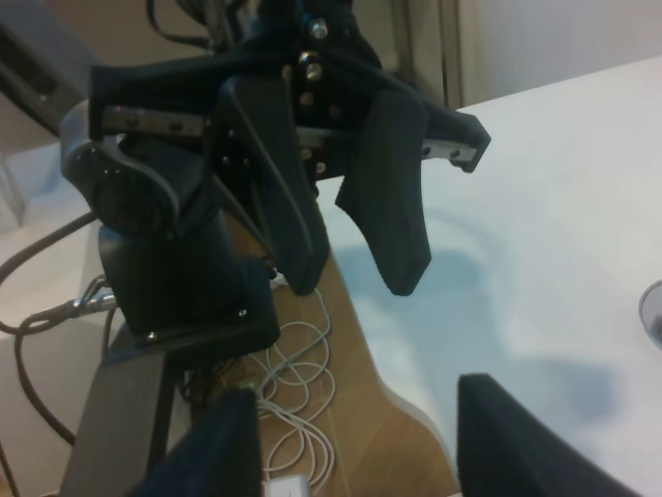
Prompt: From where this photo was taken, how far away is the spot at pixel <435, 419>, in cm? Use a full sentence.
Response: In this image, the depth of the spot at pixel <435, 419> is roughly 41 centimetres.

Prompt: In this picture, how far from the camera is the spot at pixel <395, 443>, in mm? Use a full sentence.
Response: The spot at pixel <395, 443> is at a depth of 1166 millimetres.

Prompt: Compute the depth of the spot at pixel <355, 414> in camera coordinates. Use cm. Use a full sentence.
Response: The estimated depth of the spot at pixel <355, 414> from the camera is 123 centimetres.

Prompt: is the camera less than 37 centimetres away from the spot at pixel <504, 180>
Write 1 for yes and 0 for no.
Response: 0

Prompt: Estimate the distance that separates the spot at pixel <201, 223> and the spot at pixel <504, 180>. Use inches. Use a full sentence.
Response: A string stretched from the spot at pixel <201, 223> to the spot at pixel <504, 180> would measure 13 inches.

